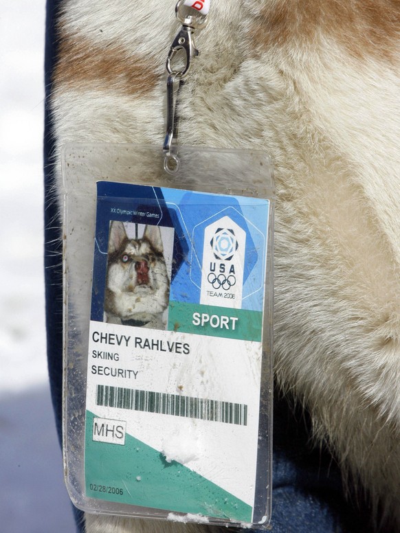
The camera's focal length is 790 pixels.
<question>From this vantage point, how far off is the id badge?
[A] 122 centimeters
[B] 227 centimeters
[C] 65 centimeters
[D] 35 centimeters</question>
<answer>[D]</answer>
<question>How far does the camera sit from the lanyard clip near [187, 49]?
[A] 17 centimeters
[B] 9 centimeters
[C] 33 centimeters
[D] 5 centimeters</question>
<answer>[C]</answer>
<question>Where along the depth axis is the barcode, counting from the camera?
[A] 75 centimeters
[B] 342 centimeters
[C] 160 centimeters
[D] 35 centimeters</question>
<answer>[D]</answer>
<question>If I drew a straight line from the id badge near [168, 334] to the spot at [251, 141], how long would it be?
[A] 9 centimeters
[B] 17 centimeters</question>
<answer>[A]</answer>
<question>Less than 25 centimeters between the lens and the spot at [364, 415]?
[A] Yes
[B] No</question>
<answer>[B]</answer>
